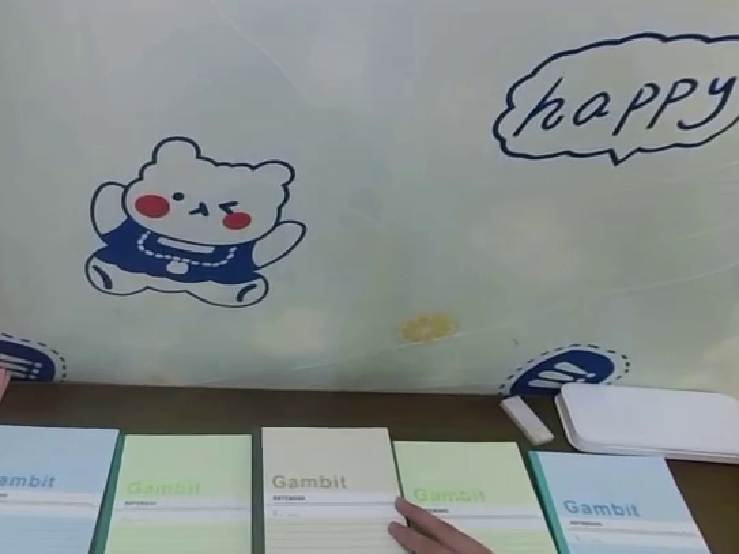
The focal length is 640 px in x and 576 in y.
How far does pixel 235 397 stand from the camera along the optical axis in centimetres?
75.4

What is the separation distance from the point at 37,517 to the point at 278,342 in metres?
0.31

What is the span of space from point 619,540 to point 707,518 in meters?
0.10

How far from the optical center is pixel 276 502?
0.62m

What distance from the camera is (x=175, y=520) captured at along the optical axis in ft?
1.96

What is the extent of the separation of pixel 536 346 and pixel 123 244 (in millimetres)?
457

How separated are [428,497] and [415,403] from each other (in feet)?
0.50

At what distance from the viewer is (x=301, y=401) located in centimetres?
77.4

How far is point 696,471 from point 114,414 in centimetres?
64.9

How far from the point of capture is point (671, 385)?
80.5 centimetres

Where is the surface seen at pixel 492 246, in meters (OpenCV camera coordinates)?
(0.109, -0.030, 0.609)

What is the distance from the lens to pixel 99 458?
0.64m

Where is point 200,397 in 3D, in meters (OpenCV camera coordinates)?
(-0.204, 0.162, 0.752)

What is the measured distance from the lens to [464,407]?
2.625 ft

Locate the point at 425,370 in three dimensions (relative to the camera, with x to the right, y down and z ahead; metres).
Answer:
(0.062, 0.120, 0.753)

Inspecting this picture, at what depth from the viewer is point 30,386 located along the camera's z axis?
0.71 metres

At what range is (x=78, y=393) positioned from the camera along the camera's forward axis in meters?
0.72
